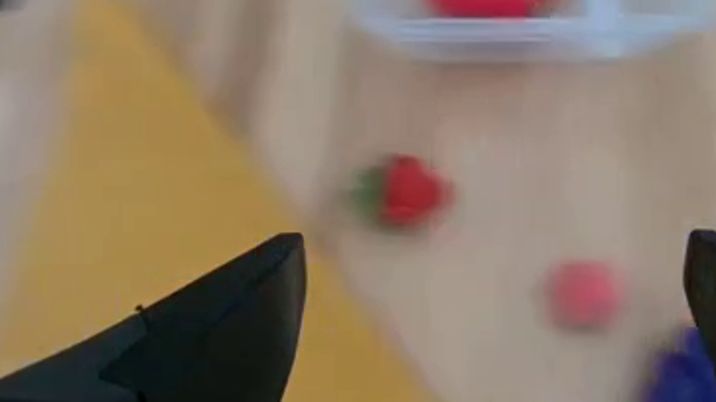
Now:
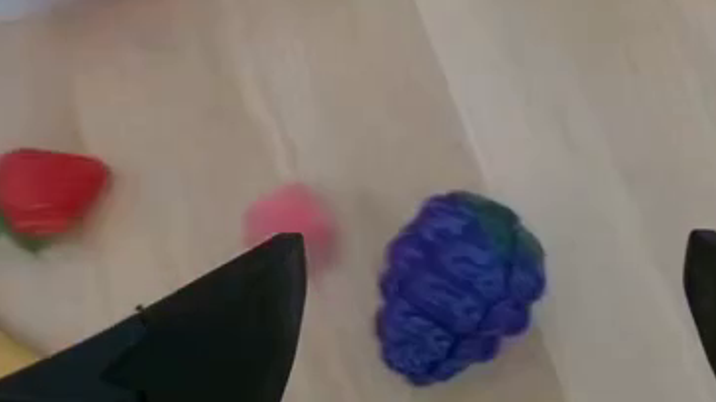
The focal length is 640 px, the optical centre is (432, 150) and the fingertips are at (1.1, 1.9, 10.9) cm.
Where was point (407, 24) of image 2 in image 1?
[709, 175]
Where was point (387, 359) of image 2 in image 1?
out of view
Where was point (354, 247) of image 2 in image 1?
[627, 323]
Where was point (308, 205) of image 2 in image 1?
[608, 279]
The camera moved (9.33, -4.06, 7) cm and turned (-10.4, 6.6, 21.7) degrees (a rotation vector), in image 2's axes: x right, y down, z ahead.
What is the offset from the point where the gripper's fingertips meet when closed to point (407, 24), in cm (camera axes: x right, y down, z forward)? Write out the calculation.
Match in image 1: (709, 175)
Lens distortion: small
Corrected for the turn = (709, 175) rotated by (10.4, -6.6, -21.7) degrees = (600, -27)
Shift in x = 600 - 407 = 193 px
Pixels from centre = 600 - 432 = 168 px
Depth = (focal length * move right - pixels from centre * move ahead) / shift = (640 * 9.33 - 168 * 7) / 193 = (5971.2 - 1176) / 193 = 4795.2 / 193 = 24.8 cm
Right of the camera = (x - centre x) * depth / focal length = (407 - 432) * 24.8 / 640 = -1.0 cm
Down from the camera = (y - centre y) * depth / focal length = (24 - 150) * 24.8 / 640 = -4.9 cm
Offset = (right, down, depth) - fingertips = (-1.0, -4.9, 24.8) - (1.1, 1.9, 10.9) = (-2.1, -6.8, 13.9) cm
Between the fingers? no
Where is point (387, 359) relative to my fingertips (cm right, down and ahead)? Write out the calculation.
Match in image 1: out of view, so can't triangulate
Depth: about 20.0 cm
Right of the camera = (x - centre x) * depth / focal length = (387 - 432) * 20.0 / 640 = -1.4 cm
Down from the camera = (y - centre y) * depth / focal length = (359 - 150) * 20.0 / 640 = 6.5 cm
Offset = (right, down, depth) - fingertips = (-1.4, 6.5, 20.0) - (1.1, 1.9, 10.9) = (-2.5, 4.6, 9.1) cm
Between the fingers? no
